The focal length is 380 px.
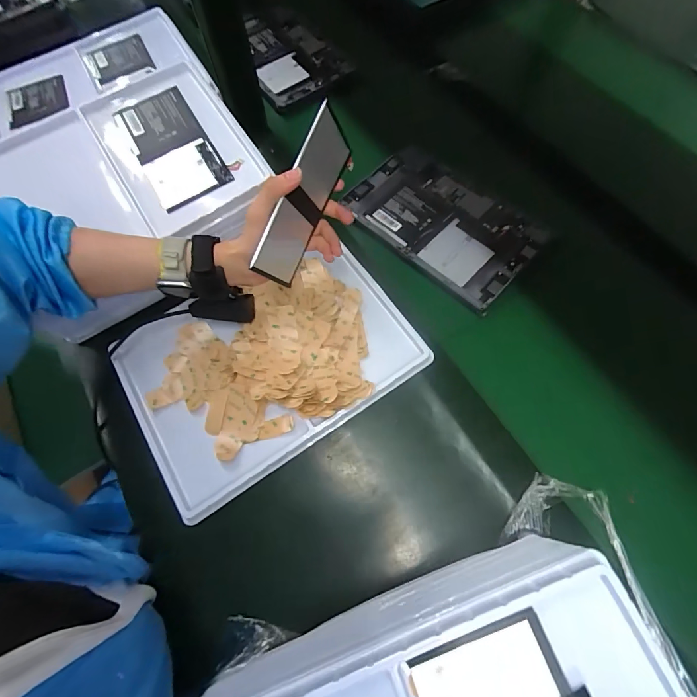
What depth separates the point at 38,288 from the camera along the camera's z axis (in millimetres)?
378

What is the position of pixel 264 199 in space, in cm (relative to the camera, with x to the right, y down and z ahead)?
(-8.1, -14.4, 37.0)

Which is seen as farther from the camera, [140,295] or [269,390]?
[140,295]

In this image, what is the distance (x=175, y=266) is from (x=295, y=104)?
414mm

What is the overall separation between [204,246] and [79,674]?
34.4 cm

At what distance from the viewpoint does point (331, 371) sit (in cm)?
44.2

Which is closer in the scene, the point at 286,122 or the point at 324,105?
the point at 324,105

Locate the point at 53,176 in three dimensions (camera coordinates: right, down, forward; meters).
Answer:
(-0.390, -0.227, 0.507)

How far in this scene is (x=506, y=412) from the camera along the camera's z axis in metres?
0.52

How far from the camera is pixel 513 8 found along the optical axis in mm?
742

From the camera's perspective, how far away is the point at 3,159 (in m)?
0.50

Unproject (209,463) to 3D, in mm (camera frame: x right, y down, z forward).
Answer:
(-154, 128, 425)

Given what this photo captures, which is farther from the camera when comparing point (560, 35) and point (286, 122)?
point (560, 35)

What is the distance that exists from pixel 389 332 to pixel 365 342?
0.106 ft

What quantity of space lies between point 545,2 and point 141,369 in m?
0.97

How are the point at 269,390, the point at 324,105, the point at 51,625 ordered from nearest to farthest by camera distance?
the point at 51,625 < the point at 324,105 < the point at 269,390

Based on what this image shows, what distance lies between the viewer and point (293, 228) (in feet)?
1.56

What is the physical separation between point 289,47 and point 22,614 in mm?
834

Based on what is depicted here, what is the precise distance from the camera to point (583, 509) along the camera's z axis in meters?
0.38

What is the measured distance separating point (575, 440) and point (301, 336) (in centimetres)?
36.8

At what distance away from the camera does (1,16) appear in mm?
699

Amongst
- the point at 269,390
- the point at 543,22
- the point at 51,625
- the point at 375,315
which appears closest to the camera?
the point at 51,625

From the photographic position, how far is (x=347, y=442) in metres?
0.57
